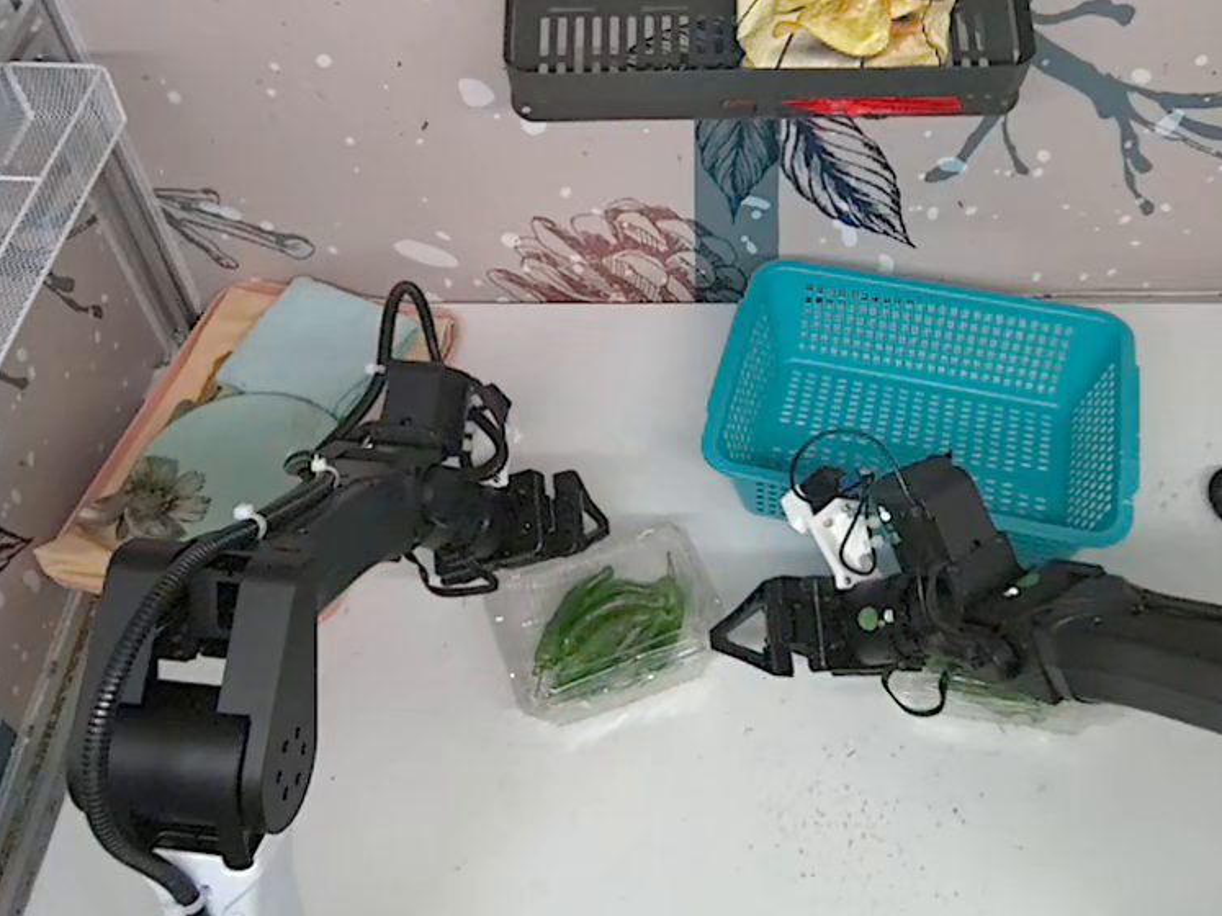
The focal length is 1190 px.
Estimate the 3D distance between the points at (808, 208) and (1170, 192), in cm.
35.5
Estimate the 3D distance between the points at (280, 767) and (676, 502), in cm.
56.8
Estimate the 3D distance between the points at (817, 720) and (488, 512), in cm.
30.8
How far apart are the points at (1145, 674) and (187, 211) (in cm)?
97.9
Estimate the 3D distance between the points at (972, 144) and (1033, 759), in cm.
56.6
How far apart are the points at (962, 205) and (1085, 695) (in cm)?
64.7
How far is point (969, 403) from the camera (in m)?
1.14
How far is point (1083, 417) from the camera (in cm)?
111.9
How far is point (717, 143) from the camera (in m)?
1.13
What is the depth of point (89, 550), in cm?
102.2
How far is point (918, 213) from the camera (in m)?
1.20
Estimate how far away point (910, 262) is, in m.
1.23
